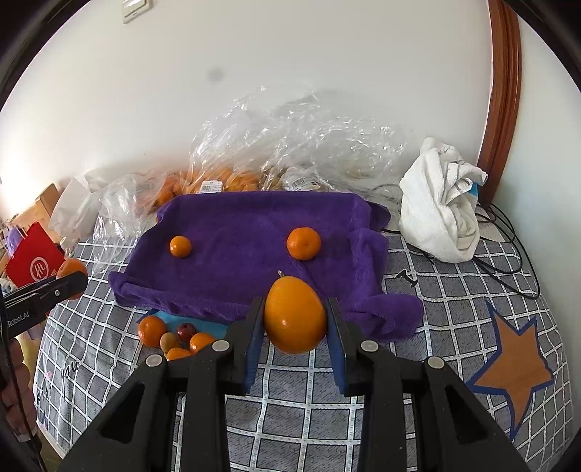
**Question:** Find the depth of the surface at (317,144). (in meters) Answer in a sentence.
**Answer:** The distance between the lens and the surface at (317,144) is 0.376 meters.

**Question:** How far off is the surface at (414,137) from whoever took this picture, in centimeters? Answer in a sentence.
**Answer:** The depth of the surface at (414,137) is 39.8 centimeters.

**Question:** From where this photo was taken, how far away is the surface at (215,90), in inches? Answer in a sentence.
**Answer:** The camera is separated from the surface at (215,90) by 14.1 inches.

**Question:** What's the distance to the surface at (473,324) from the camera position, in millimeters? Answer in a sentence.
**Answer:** The surface at (473,324) has a depth from the camera of 197 millimeters.

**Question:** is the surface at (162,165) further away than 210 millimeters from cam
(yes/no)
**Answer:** yes

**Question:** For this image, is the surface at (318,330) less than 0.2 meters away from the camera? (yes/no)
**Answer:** yes

